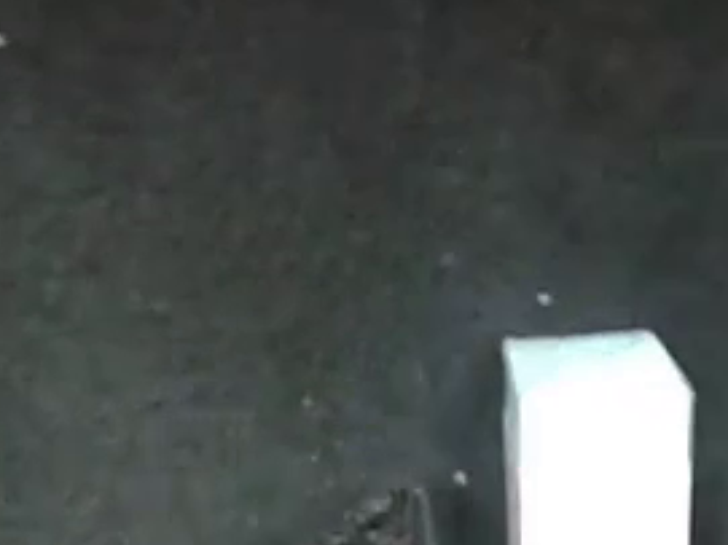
Estimate depth: the point at (x=549, y=9). Tell me briefly.
Depth: 12.3 centimeters.
How far off is the point at (x=221, y=149) from whoever took this picture? Tell me briefly.
Somewhere near 12.7 centimeters.
What distance separates the point at (x=229, y=159) from the camera? Tell me briefly.
12.7 centimeters.
